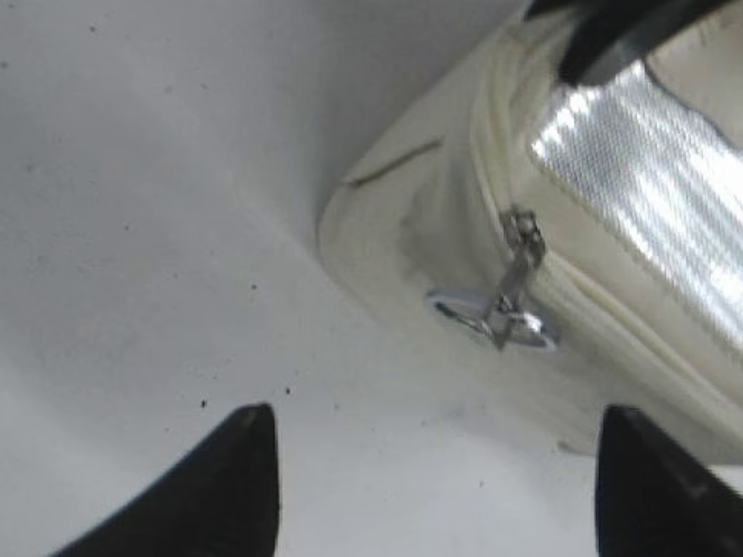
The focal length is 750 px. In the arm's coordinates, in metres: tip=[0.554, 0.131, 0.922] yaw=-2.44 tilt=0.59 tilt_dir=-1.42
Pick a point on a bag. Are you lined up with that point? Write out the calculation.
Bag: at (647, 200)
Going straight down, the gripper lands at: (283, 407)
Gap right in the picture ≈ 0.061 m
Gap up in the picture ≈ 0.055 m
Picture right, in the arm's axes = (cos(yaw), sin(yaw)) = (cos(-2.44), sin(-2.44)) = (-0.764, -0.645)
Picture up, in the arm's axes = (-sin(yaw), cos(yaw)) = (0.645, -0.764)
Move = gap right * picture right + gap up * picture up = 0.061 * (-0.764, -0.645) + 0.055 * (0.645, -0.764) = (-0.011, -0.081) m
New position = tip + move = (0.554, 0.131) + (-0.011, -0.081) = (0.543, 0.050) m
Length of the move = sqrt((-0.011)^2 + (-0.081)^2) = 0.082 m
Lined up (within 0.02 m)? 0.082 >= 0.02, so no
